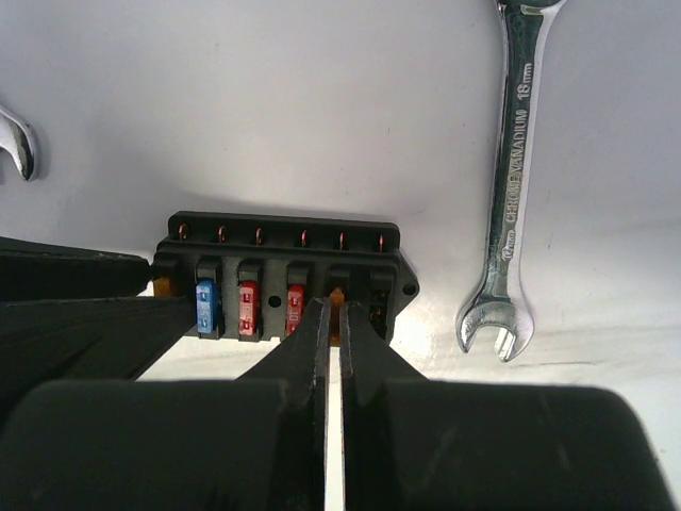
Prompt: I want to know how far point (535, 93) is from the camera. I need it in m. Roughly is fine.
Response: I'd estimate 0.15 m.

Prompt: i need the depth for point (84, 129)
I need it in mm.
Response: Looks like 165 mm.

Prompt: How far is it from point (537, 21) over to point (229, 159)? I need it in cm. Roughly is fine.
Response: Estimated: 12 cm.

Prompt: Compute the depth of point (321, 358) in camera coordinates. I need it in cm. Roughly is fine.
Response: I'd say 9 cm.

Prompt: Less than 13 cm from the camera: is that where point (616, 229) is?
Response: no

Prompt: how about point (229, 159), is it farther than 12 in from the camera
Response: no

